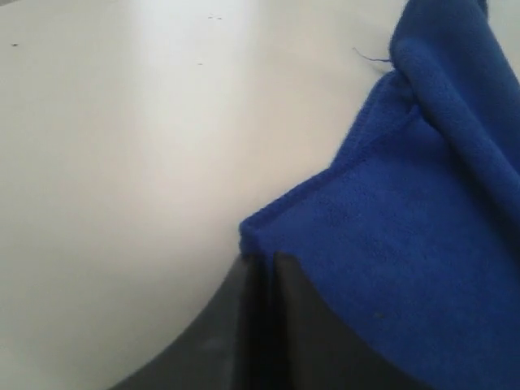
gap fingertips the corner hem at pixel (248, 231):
0.038 m
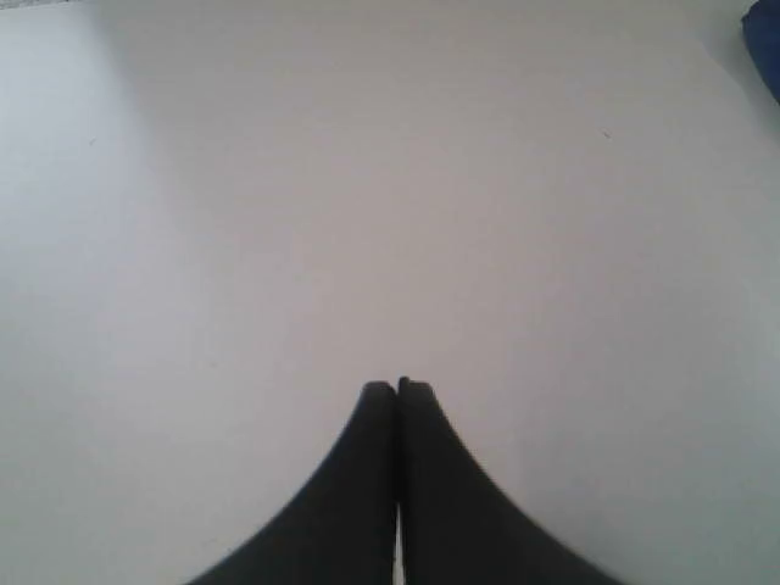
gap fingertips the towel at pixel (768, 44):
0.440 m
